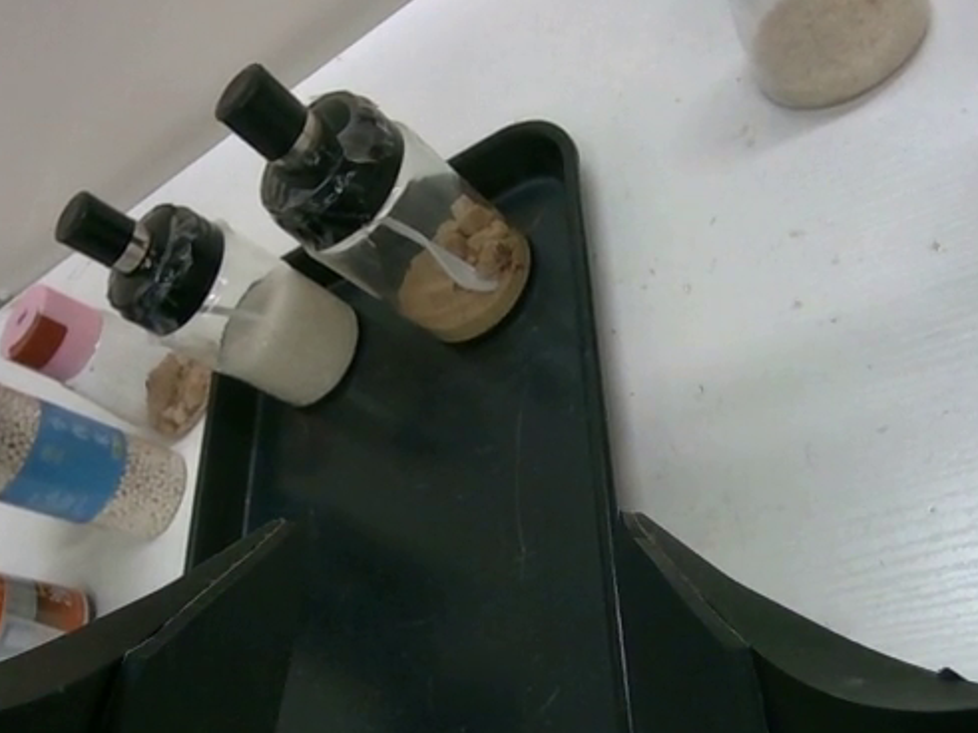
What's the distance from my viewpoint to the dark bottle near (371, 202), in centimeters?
About 29.0 cm.

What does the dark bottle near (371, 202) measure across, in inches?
About 2.4 in.

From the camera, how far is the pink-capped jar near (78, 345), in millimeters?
About 428 mm.

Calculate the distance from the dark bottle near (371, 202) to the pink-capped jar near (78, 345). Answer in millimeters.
About 231 mm.

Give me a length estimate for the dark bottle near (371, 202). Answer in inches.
About 5.6 in.

